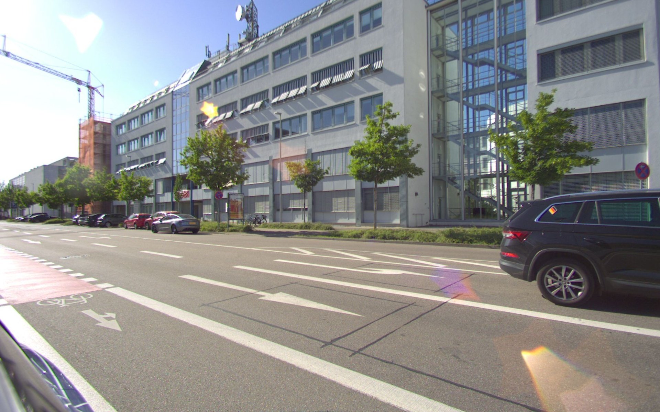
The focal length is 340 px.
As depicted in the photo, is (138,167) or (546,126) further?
(138,167)

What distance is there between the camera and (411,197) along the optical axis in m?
26.1

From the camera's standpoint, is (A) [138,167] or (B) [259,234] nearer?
(B) [259,234]

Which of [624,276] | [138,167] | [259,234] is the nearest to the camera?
[624,276]

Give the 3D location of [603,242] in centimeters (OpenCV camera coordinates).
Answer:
(381, 51, 470)

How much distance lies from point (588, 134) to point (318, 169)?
1691cm

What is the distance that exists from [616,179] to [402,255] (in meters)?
14.9

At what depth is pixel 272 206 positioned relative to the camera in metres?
34.9

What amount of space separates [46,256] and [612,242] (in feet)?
52.3

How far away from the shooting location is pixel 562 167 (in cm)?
1513

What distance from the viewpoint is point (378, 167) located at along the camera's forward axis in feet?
58.4

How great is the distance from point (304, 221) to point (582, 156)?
17.8 m

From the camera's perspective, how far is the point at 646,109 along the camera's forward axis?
55.8 ft

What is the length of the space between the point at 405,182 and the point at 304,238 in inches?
382

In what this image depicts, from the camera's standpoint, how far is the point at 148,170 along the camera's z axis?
53.6 m

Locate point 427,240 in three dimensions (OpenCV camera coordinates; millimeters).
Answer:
(4751, 1618, 15886)

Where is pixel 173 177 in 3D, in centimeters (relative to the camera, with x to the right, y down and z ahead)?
(-2158, -376, 4879)

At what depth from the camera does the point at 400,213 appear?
83.6ft

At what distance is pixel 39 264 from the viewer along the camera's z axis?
10.3m

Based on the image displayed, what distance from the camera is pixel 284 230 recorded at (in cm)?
2675

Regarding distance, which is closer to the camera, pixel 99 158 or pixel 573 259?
pixel 573 259

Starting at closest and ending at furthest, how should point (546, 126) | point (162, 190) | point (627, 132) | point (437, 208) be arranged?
point (546, 126) < point (627, 132) < point (437, 208) < point (162, 190)

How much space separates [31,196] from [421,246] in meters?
73.2
